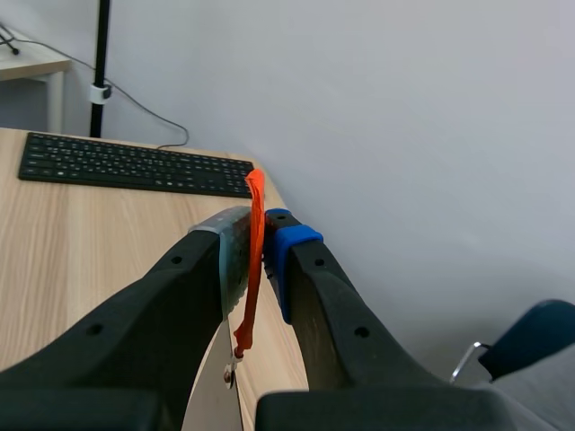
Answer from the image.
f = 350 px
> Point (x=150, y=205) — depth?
58.9cm
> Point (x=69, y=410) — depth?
4.1cm
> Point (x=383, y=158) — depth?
75.6cm
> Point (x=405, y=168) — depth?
75.2cm
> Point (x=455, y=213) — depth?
76.5cm
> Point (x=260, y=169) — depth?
81.6cm
